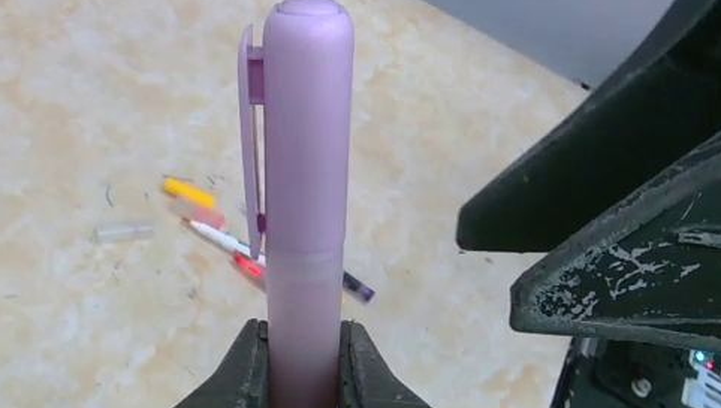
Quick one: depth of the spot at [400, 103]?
627 millimeters.
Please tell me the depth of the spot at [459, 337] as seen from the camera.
492 millimeters.
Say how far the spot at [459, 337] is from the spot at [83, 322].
272 millimeters.
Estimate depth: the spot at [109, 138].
503 millimeters.
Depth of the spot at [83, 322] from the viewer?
409 millimeters.
